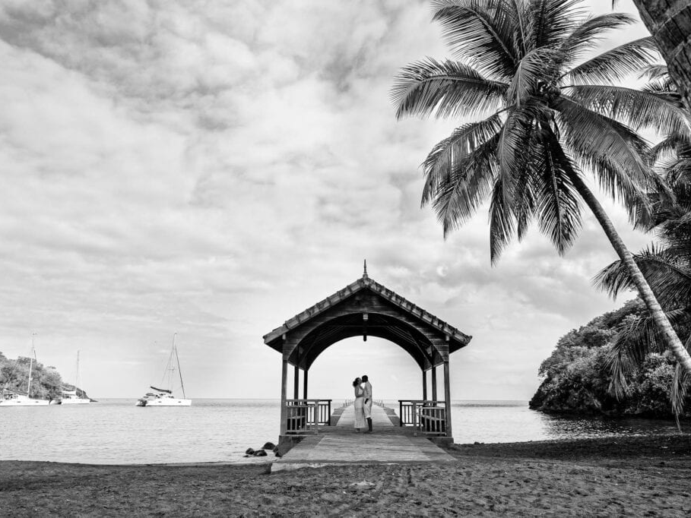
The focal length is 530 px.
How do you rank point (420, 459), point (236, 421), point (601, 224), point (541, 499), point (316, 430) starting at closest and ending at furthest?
point (541, 499)
point (420, 459)
point (601, 224)
point (316, 430)
point (236, 421)

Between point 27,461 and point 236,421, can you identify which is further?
point 236,421

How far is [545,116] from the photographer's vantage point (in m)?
12.1

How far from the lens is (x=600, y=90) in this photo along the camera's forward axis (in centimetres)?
1087

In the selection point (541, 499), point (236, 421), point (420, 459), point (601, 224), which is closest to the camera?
point (541, 499)

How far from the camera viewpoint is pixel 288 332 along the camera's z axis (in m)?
13.8

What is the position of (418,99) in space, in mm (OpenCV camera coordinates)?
(1705, -3731, 12328)

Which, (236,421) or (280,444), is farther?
(236,421)

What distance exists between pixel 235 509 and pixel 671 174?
47.5 feet

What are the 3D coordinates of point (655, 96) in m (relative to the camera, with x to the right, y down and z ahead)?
(6.06, -3.17, 10.29)

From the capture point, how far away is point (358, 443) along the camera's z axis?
11958 mm

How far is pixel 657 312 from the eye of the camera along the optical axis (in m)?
10.5

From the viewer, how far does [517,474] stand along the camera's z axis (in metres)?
8.00

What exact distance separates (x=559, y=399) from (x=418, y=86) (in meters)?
47.6

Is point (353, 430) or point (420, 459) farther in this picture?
point (353, 430)

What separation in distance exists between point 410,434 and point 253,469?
4899 mm

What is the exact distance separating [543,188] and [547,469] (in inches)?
290

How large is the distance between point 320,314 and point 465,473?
6.60 meters

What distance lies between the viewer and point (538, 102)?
38.8 ft

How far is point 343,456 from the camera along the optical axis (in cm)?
967

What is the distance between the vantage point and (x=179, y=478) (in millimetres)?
9325

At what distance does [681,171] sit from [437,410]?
351 inches

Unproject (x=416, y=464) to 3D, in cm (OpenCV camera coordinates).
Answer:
(121, 351, 902)
